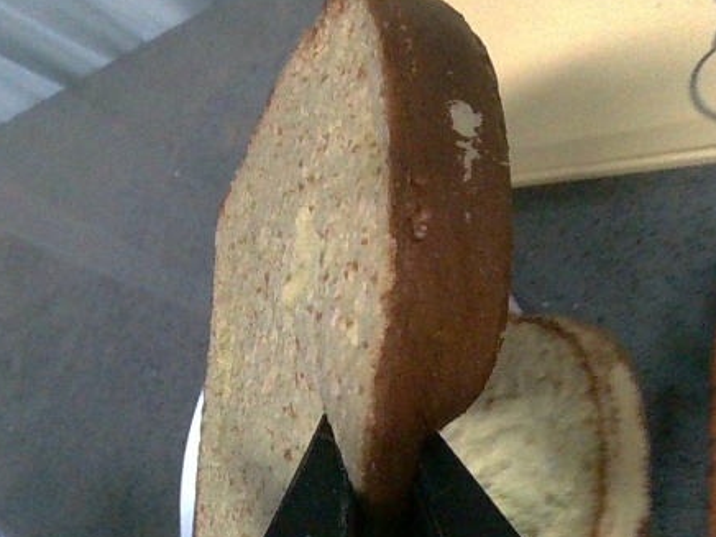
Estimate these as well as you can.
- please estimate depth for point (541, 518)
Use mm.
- 171 millimeters
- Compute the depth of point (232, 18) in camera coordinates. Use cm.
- 59 centimeters
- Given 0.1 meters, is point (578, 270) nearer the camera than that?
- no
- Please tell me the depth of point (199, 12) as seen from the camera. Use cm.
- 65 centimeters
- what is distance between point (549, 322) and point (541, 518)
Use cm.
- 6 centimeters
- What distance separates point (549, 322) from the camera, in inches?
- 8 inches
